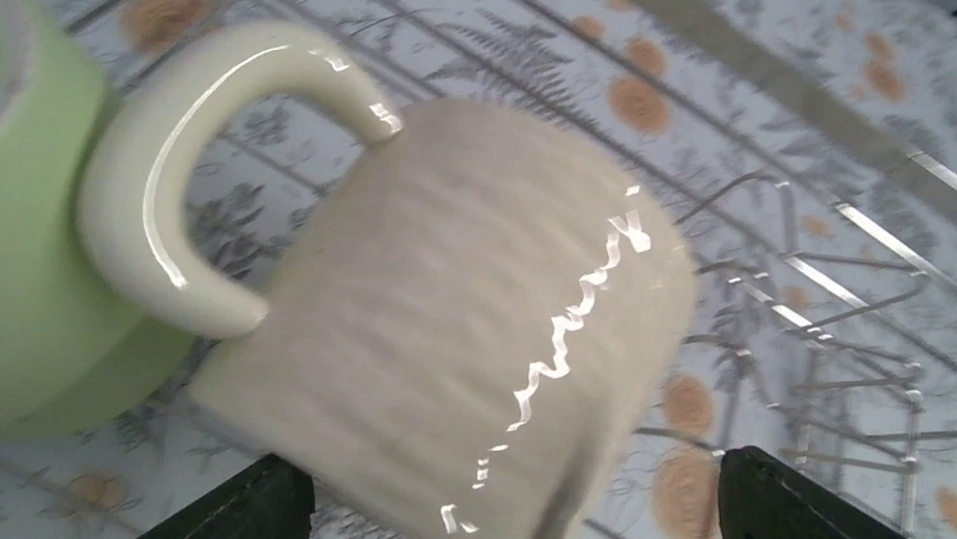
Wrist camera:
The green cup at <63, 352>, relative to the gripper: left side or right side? Left
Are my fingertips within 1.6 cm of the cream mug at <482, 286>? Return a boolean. False
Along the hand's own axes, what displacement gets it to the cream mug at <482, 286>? Left by 0.6 cm, up by 2.7 cm, forward by 2.0 cm
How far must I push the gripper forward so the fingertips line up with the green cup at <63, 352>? About 1.9 cm
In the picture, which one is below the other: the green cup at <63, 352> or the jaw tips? The jaw tips
